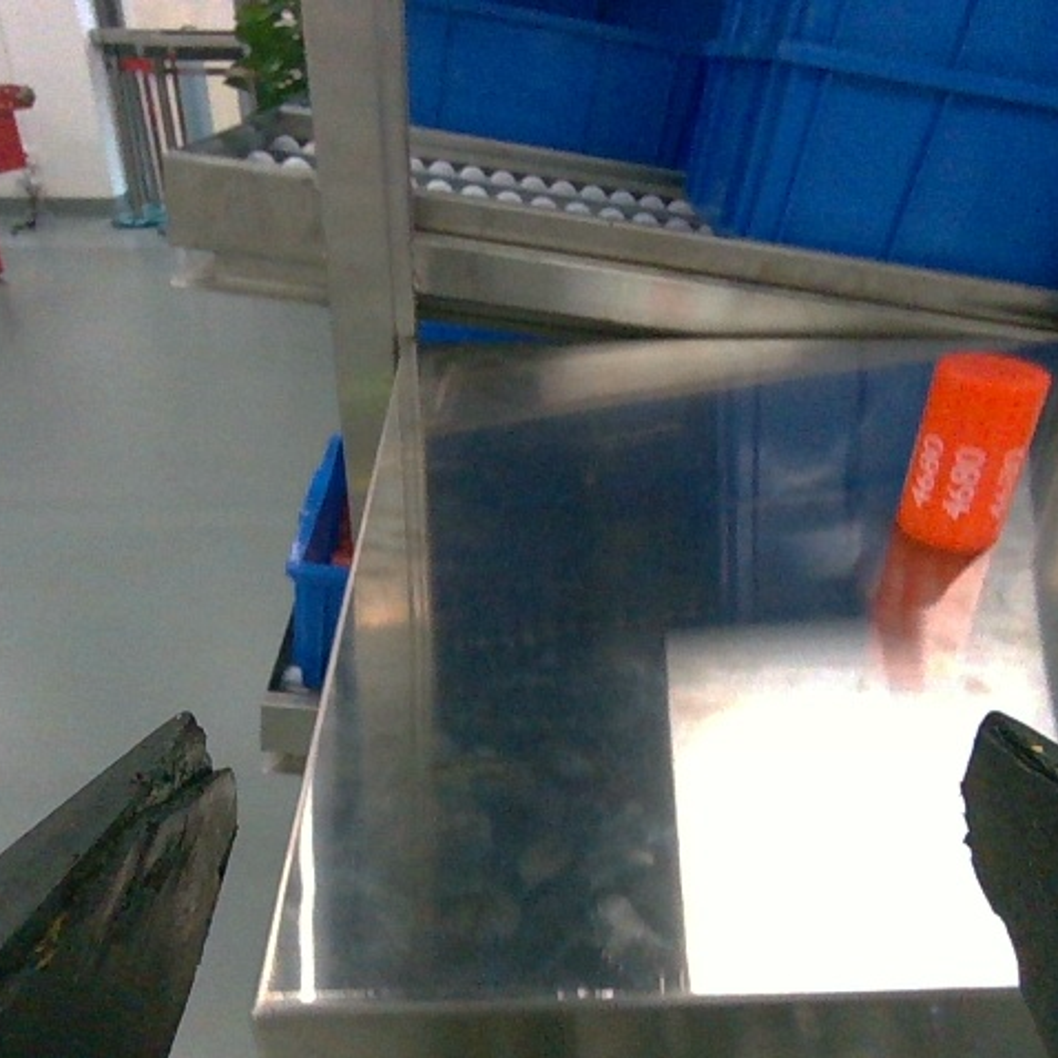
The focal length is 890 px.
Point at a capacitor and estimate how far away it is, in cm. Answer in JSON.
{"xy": [972, 454], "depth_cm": 39.7}
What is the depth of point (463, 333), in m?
0.762
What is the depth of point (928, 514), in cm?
42.0
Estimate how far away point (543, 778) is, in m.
0.290
